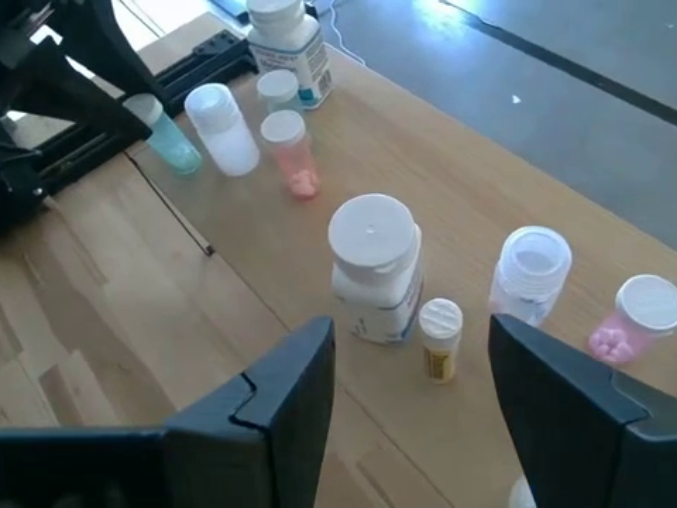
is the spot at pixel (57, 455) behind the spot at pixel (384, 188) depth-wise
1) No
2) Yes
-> 1) No
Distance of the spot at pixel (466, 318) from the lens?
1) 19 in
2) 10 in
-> 2) 10 in
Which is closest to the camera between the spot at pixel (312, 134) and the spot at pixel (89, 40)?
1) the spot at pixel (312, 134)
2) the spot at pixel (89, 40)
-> 2) the spot at pixel (89, 40)
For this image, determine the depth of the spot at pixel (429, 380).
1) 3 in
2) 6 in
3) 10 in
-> 3) 10 in
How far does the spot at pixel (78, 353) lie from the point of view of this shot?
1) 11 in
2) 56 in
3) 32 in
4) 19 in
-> 4) 19 in
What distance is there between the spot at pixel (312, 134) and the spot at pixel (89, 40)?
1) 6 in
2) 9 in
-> 1) 6 in
